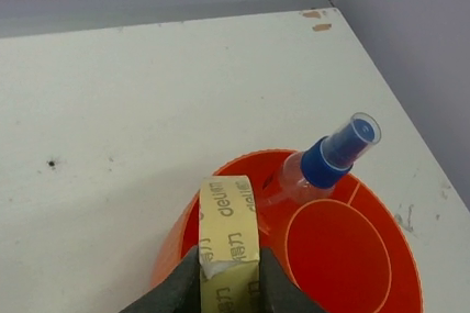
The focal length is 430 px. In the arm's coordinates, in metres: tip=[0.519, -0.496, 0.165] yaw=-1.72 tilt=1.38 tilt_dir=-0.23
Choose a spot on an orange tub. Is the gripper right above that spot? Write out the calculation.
Orange tub: at (337, 260)
Spot straight below the gripper: (228, 278)
Offset right in the image ≈ 0.081 m
Offset up in the image ≈ 0.038 m
Image right, in the arm's axes = (cos(yaw), sin(yaw)) = (cos(-1.72), sin(-1.72)) = (-0.149, -0.989)
Image up, in the arm's axes = (-sin(yaw), cos(yaw)) = (0.989, -0.149)
Move = offset right * image right + offset up * image up = 0.081 * (-0.149, -0.989) + 0.038 * (0.989, -0.149) = (0.026, -0.086) m
Goal = tip + move = (0.519, -0.496) + (0.026, -0.086) = (0.545, -0.582) m
Length of the move = sqrt(0.026^2 + (-0.086)^2) = 0.090 m
Lined up (within 0.02 m)? 0.090 >= 0.02, so no
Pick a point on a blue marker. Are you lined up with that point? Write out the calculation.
Blue marker: at (337, 156)
Spot straight below the gripper: (228, 278)
Offset right in the image ≈ 0.054 m
Offset up in the image ≈ 0.069 m
Image right, in the arm's axes = (cos(yaw), sin(yaw)) = (cos(-1.72), sin(-1.72)) = (-0.149, -0.989)
Image up, in the arm's axes = (-sin(yaw), cos(yaw)) = (0.989, -0.149)
Move = offset right * image right + offset up * image up = 0.054 * (-0.149, -0.989) + 0.069 * (0.989, -0.149) = (0.060, -0.064) m
Goal = tip + move = (0.519, -0.496) + (0.060, -0.064) = (0.579, -0.560) m
Length of the move = sqrt(0.060^2 + (-0.064)^2) = 0.088 m
Lined up (within 0.02 m)? 0.088 >= 0.02, so no
